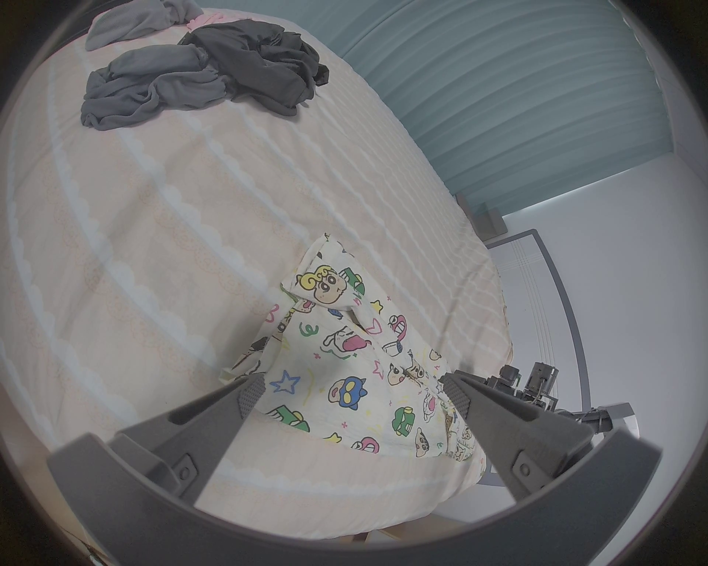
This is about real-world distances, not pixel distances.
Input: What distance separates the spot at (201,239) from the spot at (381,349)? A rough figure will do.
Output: 0.23 m
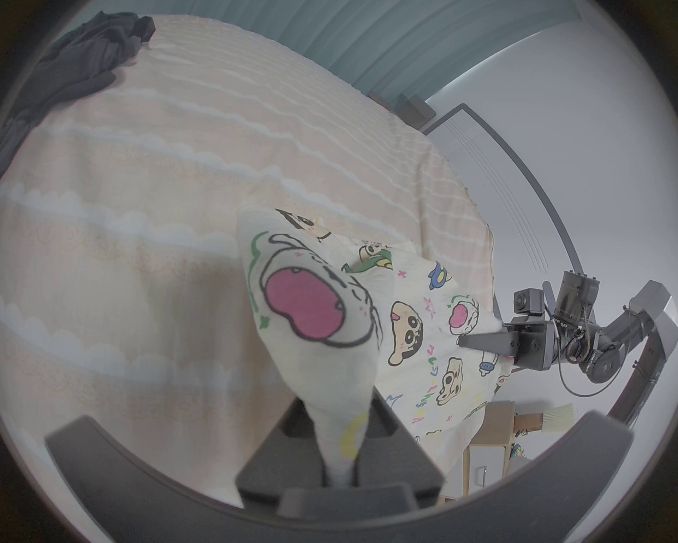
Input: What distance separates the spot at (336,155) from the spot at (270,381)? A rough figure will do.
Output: 0.28 m
